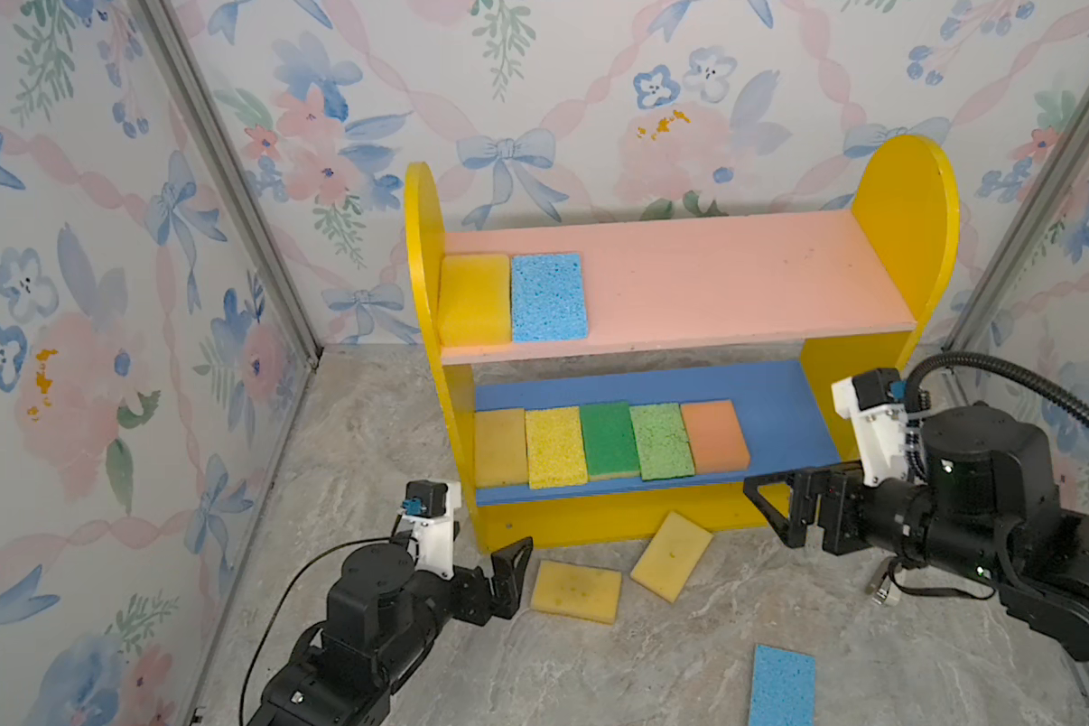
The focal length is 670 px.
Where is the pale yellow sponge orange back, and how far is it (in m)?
(679, 546), 0.960 m
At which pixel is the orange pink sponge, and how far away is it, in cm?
(714, 432), 90.6 cm
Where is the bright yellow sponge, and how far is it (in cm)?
(553, 434), 91.2 cm
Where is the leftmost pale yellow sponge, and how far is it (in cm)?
(593, 593), 91.7 cm
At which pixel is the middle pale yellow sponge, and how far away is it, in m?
(498, 435), 0.907 m
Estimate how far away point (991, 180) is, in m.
1.008
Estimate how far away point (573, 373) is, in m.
1.201
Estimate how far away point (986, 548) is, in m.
0.455
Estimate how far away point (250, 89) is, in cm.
90.8
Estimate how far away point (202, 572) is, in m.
0.940
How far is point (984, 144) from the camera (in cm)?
96.7
